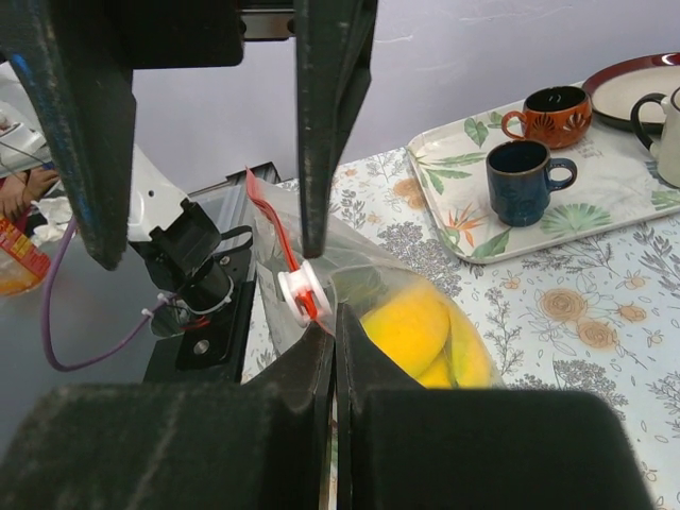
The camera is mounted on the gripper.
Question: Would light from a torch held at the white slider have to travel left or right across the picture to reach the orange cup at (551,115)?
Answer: Right.

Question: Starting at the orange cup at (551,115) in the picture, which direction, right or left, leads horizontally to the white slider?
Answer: Left.

